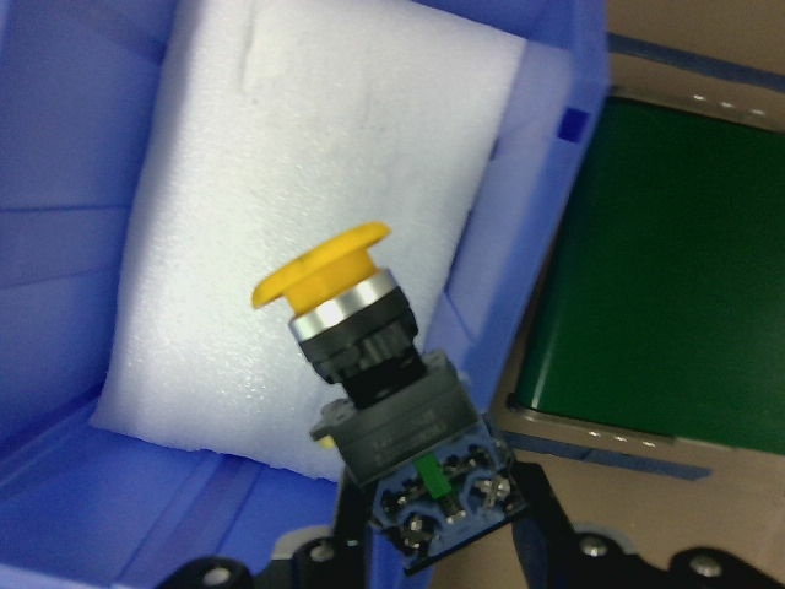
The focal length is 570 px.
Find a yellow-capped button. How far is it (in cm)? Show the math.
Pixel: (336, 264)
Endpoints: (311, 250), (336, 294)
Apparent size = √((336 - 311)² + (294 - 250)²) = 51 px
Actual size ≈ 1.2 cm
Distance from the camera = focal length · actual size / apparent size = 570 · 1.2 / 51 = 13.4 cm
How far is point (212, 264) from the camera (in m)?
0.293
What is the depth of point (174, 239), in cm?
29.1
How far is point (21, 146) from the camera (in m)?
0.210
